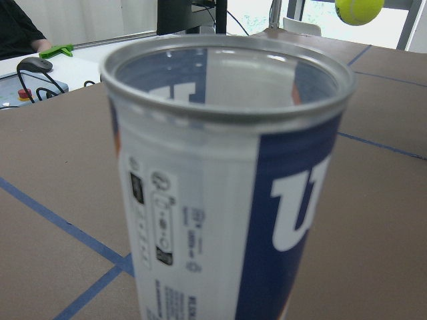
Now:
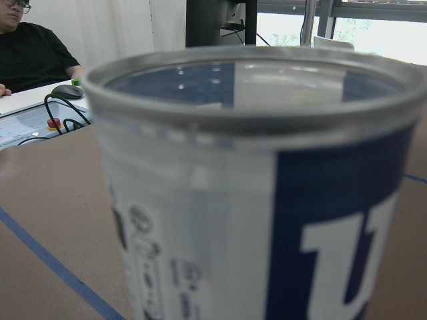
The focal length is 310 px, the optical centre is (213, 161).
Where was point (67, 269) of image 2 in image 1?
[55, 214]
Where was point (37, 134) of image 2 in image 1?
[7, 104]
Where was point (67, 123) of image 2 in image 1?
[40, 92]
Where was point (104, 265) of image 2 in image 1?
[89, 210]
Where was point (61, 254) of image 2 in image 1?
[48, 202]
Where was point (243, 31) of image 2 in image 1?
[214, 8]
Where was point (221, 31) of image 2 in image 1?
[192, 6]
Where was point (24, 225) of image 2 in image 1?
[9, 179]
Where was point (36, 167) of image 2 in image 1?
[14, 130]
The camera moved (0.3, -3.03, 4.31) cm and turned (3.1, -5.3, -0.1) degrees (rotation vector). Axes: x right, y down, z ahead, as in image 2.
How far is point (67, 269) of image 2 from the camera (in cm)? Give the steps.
In image 1: (55, 214)
Lens distortion: small
Corrected for the turn = (55, 214) rotated by (-3.1, 5.3, 0.1) degrees = (88, 229)
Shift in y = 229 - 269 = -40 px
Pixels from centre = 229 - 161 = 68 px
Depth = (focal length · move down - pixels from centre · move ahead) / shift = (310 · (-3.03) - 68 · 4.31) / (-40) = (-939.3 - 293.08) / (-40) = -1232.38 / (-40) = 30.8 cm
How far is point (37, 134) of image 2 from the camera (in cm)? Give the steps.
In image 1: (7, 104)
Lens distortion: small
Corrected for the turn = (7, 104) rotated by (-3.1, 5.3, 0.1) degrees = (48, 123)
Shift in x = 48 - 37 = 11 px
Pixels from centre = 48 - 213 = -165 px
Depth = (focal length · move right - pixels from centre · move ahead) / shift = (310 · 0.3 - (-165) · 4.31) / 11 = (93 - (-711.15)) / 11 = 804.15 / 11 = 73.1 cm
